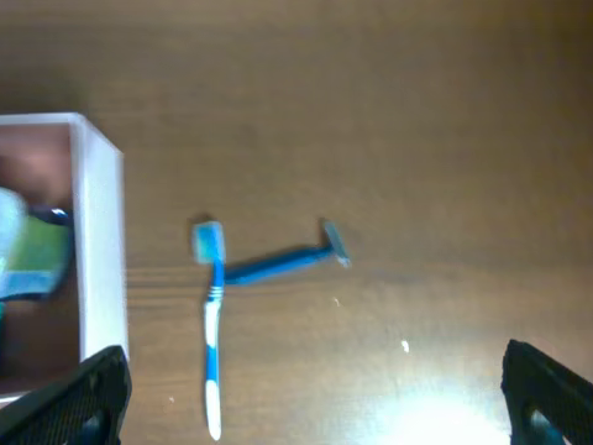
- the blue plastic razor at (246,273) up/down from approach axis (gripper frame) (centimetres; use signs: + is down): 13
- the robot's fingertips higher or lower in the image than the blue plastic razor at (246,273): lower
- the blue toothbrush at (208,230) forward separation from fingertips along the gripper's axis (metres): 0.26
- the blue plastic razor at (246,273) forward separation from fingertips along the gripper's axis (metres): 0.25
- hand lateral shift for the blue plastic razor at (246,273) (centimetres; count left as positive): 5
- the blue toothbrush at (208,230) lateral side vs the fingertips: left
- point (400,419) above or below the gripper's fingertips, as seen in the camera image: below
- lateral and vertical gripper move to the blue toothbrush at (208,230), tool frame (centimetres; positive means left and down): (9, 9)
